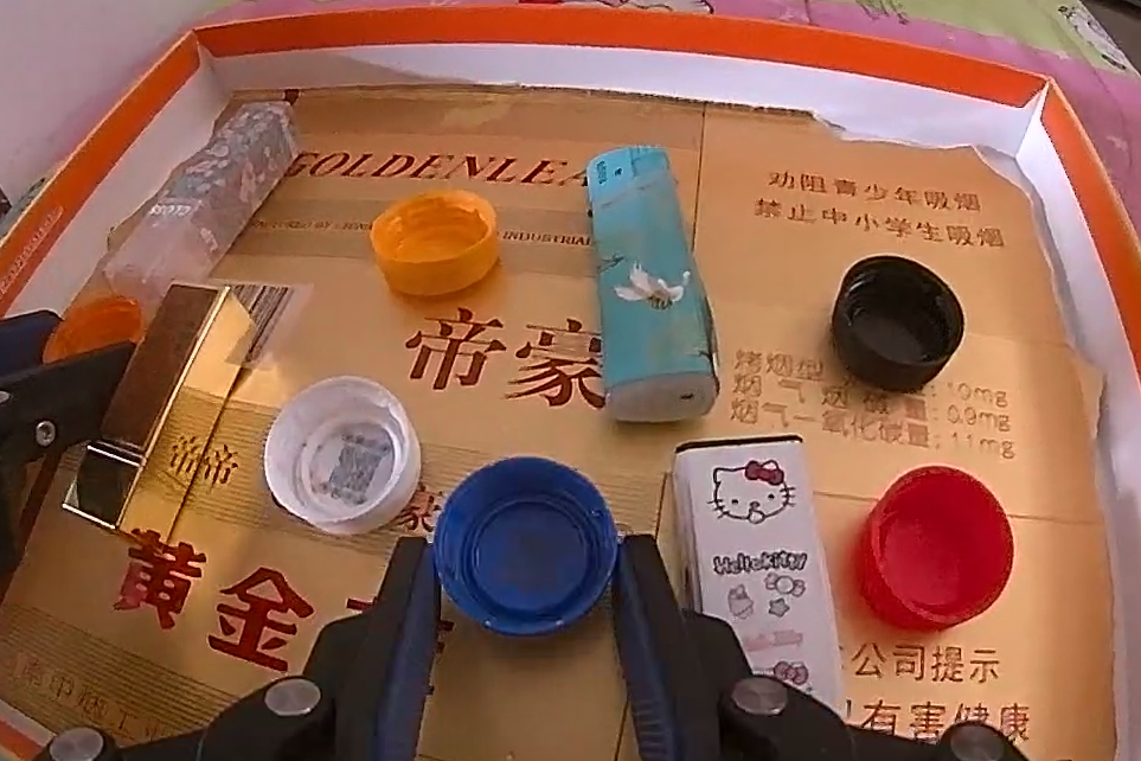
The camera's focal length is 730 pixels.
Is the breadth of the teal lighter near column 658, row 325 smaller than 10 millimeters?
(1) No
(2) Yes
(1)
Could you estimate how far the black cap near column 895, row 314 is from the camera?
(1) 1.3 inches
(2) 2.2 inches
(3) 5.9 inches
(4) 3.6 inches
(3)
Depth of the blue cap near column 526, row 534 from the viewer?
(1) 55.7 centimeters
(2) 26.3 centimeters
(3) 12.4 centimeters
(3)
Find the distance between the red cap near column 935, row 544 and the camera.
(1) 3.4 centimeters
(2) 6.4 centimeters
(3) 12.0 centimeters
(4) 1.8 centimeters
(3)
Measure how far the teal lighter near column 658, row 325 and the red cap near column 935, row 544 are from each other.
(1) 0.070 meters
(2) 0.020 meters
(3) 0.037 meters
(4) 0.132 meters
(1)
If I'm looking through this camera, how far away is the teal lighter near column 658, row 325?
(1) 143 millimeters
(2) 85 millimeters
(1)
